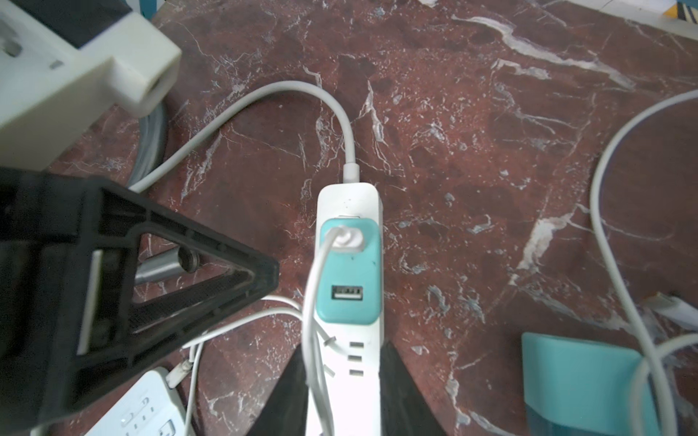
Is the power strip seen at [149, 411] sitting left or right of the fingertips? left
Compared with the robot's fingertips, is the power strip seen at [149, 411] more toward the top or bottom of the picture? bottom
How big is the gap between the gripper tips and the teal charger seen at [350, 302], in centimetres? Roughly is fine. roughly 2 cm
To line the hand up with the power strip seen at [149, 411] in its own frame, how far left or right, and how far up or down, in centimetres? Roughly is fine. left: 14 cm, then down: 11 cm
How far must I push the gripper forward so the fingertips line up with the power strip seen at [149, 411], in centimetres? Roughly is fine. roughly 3 cm
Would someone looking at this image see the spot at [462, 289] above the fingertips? yes
